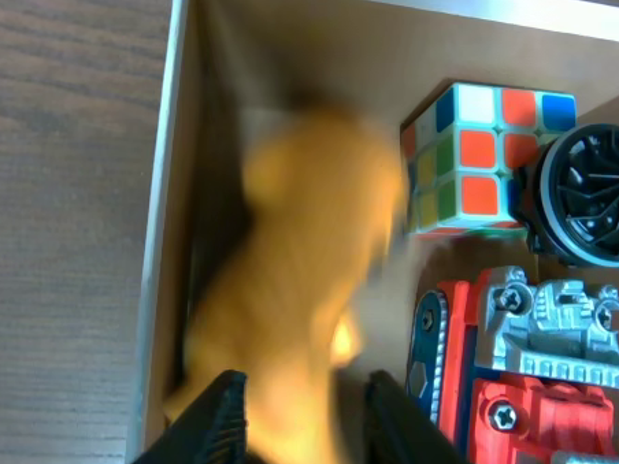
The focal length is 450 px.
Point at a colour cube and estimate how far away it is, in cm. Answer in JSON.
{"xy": [478, 134], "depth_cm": 17.7}
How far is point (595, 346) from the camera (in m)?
0.17
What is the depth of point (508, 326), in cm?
16.8
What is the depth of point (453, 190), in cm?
17.5
